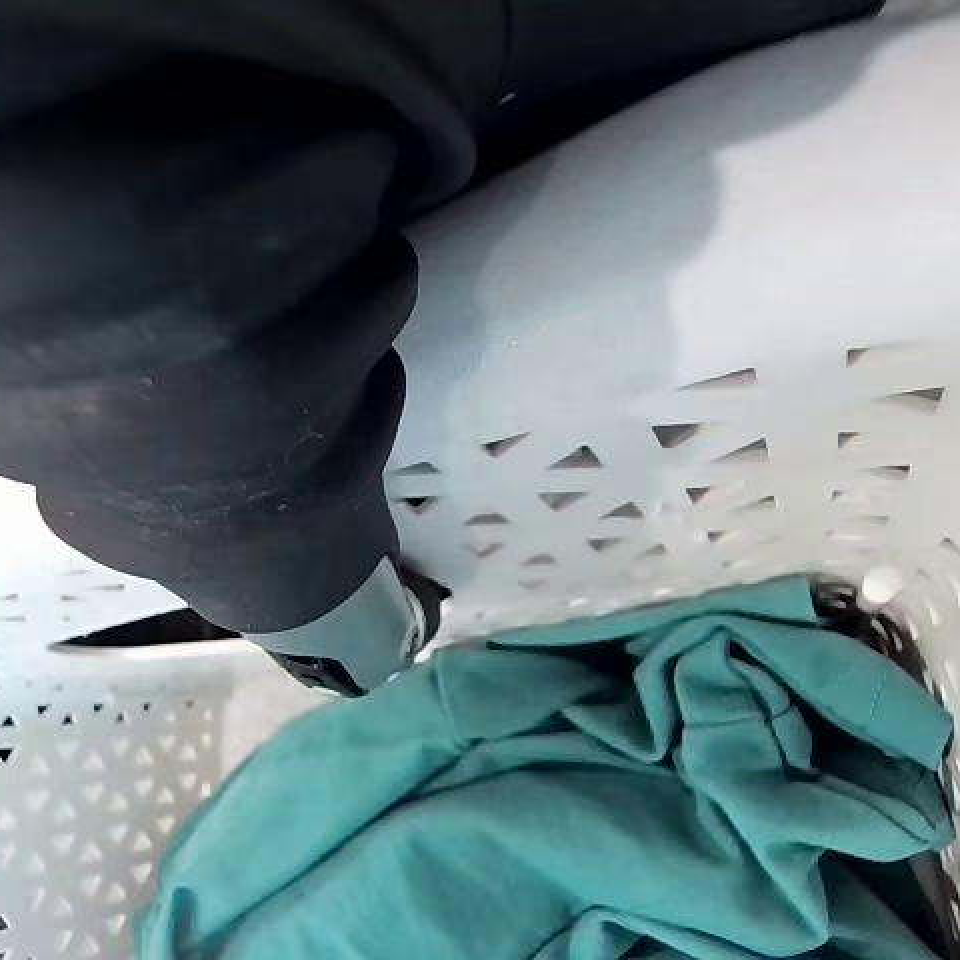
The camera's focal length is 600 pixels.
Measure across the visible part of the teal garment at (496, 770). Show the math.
Physical size ≈ 21.2 cm
Edges: (241, 770), (937, 770)
Size in pixels = 937 - 241 = 696 px
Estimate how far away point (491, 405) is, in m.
0.079
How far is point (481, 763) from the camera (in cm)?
17.4
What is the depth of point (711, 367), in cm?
7.4
